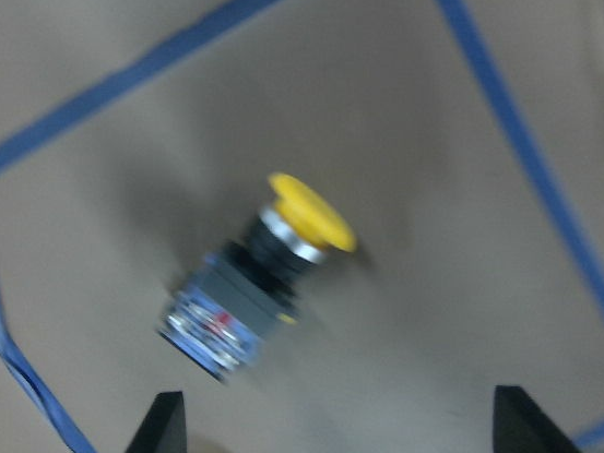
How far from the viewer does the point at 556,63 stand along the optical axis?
8.32 inches

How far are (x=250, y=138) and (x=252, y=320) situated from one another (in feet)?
0.248

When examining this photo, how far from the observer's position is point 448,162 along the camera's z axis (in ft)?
0.712

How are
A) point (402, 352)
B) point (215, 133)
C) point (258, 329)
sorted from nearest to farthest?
point (258, 329), point (215, 133), point (402, 352)

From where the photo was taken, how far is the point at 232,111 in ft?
0.687

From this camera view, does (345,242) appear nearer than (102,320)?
Yes

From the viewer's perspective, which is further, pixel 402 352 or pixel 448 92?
pixel 402 352

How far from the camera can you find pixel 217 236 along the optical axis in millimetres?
219

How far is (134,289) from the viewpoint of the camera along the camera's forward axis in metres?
0.222

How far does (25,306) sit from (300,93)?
0.151 m

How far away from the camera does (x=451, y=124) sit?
0.214 m

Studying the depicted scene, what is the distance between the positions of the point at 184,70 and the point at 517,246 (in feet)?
0.530

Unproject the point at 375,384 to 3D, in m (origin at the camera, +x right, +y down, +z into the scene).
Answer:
(0.034, 0.073, 0.235)

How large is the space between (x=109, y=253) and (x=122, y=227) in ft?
0.043

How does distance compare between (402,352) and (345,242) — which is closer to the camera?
(345,242)

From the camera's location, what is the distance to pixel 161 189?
21.4 centimetres

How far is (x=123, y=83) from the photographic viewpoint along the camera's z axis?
20.5 centimetres

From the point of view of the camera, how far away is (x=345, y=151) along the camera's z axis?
0.214 metres

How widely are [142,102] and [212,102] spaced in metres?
0.029

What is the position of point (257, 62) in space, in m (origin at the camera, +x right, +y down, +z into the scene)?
(-0.018, -0.067, 0.206)

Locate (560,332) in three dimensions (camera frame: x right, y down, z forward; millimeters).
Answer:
(118, 48, 233)

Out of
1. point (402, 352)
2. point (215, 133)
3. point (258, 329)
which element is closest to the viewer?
point (258, 329)

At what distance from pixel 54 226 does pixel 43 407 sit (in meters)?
0.085
